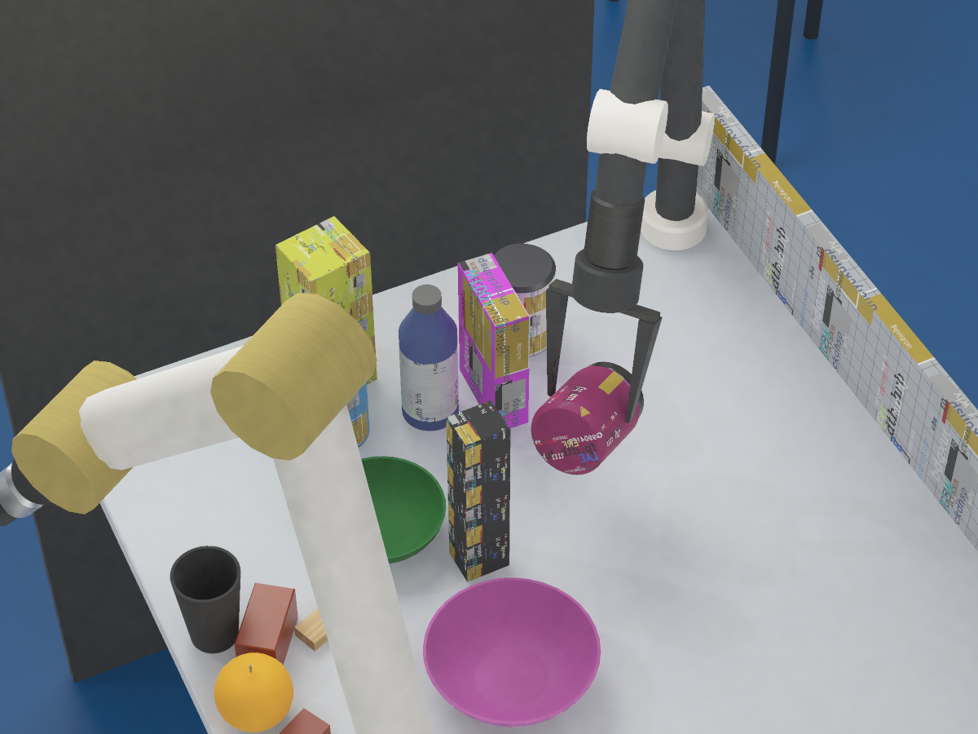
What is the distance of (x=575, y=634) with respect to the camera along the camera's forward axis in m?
2.235

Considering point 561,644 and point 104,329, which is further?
point 104,329

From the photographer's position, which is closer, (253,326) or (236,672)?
(236,672)

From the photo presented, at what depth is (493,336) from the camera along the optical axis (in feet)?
7.670

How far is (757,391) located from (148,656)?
1231 millimetres

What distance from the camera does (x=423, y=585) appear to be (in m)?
2.310

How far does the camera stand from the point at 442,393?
2407 millimetres

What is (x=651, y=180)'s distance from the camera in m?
4.022

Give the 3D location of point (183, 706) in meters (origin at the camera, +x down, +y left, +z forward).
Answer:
(0.485, 0.436, 3.288)

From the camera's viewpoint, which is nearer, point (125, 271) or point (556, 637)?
point (556, 637)

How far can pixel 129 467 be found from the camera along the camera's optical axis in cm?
173.5

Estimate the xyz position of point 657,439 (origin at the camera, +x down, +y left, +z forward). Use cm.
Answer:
(7.6, -17.8, 243.9)

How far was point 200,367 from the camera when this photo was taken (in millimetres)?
1640

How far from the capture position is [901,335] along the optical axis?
7.711 ft

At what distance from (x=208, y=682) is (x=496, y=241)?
99.8 cm

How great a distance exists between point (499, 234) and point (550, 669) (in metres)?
0.948

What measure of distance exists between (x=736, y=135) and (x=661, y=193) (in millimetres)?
108
